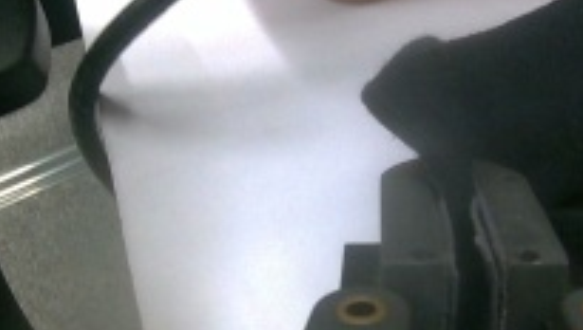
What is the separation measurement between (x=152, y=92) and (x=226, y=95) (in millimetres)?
35

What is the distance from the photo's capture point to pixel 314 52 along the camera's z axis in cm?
28.3

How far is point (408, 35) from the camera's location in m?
0.277

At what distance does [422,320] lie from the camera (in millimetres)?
78

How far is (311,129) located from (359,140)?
0.84 inches

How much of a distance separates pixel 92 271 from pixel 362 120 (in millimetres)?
961

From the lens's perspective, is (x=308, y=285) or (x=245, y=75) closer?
(x=308, y=285)

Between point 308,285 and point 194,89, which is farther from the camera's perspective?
point 194,89

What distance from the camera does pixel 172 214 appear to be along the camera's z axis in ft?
0.781

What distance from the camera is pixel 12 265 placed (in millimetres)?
1165

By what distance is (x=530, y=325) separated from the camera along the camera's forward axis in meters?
0.074

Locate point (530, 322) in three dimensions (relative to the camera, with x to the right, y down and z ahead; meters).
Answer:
(0.030, 0.020, 0.074)

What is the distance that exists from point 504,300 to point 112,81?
0.254 m

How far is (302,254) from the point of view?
0.214 m

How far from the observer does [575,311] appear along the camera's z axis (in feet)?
0.218

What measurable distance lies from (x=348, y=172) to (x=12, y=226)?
1.131 m

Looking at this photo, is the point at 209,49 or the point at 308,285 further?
the point at 209,49

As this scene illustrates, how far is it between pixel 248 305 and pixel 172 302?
0.027 m

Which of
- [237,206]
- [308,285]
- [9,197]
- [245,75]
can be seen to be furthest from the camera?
[9,197]

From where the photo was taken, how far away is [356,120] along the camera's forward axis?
249mm

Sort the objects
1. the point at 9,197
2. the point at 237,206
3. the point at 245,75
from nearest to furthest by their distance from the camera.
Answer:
the point at 237,206 → the point at 245,75 → the point at 9,197

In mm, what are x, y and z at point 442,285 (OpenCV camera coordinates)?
(19, 15, 77)

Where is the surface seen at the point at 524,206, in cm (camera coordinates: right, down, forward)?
(3.5, 0.6, 8.8)
